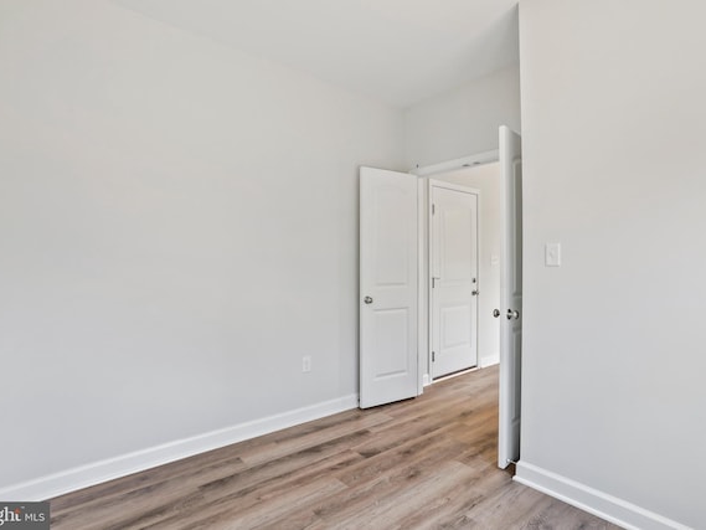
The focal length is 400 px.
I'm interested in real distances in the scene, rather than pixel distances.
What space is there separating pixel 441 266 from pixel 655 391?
2.60 metres

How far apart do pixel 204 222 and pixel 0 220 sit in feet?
3.22

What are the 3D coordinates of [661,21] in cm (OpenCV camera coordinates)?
(136, -107, 174)

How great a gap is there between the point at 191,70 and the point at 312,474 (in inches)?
102

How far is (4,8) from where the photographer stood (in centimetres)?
200

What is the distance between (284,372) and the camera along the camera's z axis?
300 centimetres

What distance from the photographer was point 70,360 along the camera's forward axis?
2.18 meters

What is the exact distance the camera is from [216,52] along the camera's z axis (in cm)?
268

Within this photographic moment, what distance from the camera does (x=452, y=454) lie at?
2517mm

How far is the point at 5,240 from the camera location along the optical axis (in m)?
2.01

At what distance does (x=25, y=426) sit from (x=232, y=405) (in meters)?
1.09

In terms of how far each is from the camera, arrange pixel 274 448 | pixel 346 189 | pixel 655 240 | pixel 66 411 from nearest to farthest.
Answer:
pixel 655 240 → pixel 66 411 → pixel 274 448 → pixel 346 189

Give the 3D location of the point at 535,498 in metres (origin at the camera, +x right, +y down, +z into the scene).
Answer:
(0.93, 1.19, 2.03)

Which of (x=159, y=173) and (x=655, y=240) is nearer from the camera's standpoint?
(x=655, y=240)

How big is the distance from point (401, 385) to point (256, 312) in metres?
1.51

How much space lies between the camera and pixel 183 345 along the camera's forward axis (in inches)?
100

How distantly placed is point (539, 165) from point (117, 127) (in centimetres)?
237

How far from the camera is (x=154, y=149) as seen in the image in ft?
7.98

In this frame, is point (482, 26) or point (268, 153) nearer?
point (482, 26)

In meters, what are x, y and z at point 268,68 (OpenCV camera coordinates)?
(-0.61, -1.42, 2.92)

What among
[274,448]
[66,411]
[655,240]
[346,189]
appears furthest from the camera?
[346,189]

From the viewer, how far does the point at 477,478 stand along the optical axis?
87.9 inches

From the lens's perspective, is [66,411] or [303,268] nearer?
[66,411]
